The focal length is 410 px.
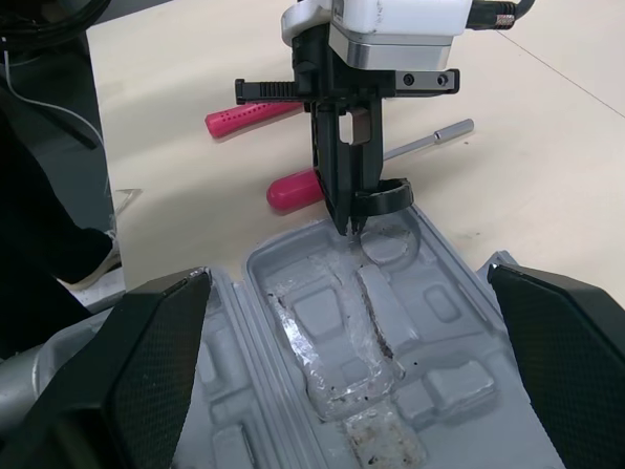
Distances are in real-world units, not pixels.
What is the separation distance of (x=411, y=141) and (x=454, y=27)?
0.199m

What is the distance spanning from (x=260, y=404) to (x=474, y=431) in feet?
0.353

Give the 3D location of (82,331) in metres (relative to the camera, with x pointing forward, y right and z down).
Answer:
(0.248, -0.141, 0.059)

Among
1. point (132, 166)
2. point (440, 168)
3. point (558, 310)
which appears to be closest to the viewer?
point (558, 310)

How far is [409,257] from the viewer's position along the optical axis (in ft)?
0.859

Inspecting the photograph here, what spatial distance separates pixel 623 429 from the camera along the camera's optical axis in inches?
2.34

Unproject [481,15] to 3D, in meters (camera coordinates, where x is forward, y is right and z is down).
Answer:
(0.163, 0.067, -0.087)

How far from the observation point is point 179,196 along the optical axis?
0.338 meters

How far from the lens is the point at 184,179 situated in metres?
0.350

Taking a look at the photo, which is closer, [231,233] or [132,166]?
[231,233]

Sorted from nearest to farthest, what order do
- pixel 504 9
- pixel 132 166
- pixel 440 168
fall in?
pixel 504 9
pixel 440 168
pixel 132 166

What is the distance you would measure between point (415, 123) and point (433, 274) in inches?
6.28

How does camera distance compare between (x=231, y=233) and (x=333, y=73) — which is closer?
(x=333, y=73)

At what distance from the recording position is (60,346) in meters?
0.246

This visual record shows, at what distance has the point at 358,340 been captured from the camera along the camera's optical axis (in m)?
0.235

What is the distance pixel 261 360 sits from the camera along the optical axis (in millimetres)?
229

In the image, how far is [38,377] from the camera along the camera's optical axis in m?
0.236

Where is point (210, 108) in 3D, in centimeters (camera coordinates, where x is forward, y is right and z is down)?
(40.9, -10.2, -12.5)

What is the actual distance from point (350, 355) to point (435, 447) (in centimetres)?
6.2

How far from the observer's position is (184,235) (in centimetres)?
31.2

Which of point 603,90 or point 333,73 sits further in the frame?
point 603,90

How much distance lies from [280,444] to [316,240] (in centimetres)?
12.8
